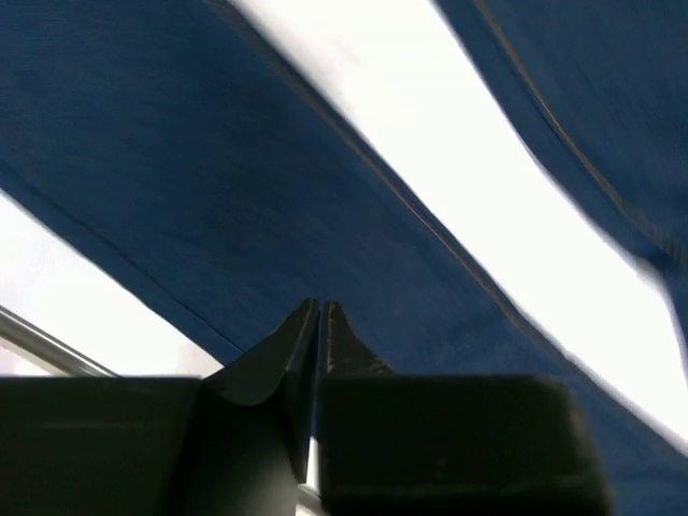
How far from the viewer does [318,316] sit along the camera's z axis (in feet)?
0.415

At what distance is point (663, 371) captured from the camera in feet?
0.860

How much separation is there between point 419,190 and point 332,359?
14.0cm

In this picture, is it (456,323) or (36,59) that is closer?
(36,59)

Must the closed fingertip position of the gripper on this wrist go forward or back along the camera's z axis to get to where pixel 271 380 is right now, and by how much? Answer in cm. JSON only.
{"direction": "back", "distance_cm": 7.0}

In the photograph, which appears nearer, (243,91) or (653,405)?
(243,91)

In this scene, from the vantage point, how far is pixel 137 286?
0.854ft

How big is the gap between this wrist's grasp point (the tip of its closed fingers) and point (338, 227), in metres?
0.084

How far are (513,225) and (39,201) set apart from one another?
25.8 cm

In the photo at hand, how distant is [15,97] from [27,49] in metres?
0.025

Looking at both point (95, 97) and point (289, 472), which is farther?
point (95, 97)

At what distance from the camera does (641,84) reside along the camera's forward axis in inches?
6.90

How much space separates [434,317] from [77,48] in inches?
8.95

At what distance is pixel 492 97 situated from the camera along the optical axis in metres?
0.185

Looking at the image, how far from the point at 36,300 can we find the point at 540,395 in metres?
0.322

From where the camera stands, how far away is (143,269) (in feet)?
0.829

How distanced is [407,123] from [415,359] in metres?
0.151

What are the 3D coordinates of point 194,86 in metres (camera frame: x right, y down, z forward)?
(-0.065, -0.081, 0.193)

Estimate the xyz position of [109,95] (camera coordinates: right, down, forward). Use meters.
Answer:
(-0.107, -0.079, 0.198)

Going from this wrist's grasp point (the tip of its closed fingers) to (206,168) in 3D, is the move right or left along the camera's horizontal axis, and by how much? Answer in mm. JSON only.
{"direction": "left", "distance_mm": 60}

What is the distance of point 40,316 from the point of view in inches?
11.12

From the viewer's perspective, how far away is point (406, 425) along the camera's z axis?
0.104 ft

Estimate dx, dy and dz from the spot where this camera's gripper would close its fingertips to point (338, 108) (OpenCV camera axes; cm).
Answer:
(0.6, -8.7, 4.3)

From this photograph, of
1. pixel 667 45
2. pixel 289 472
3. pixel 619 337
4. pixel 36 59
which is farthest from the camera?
pixel 619 337

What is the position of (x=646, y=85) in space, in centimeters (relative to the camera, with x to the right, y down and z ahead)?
(13.1, -7.4, 17.5)

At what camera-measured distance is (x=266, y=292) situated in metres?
0.255

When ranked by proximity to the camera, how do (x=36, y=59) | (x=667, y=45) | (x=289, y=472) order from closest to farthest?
(x=289, y=472), (x=667, y=45), (x=36, y=59)
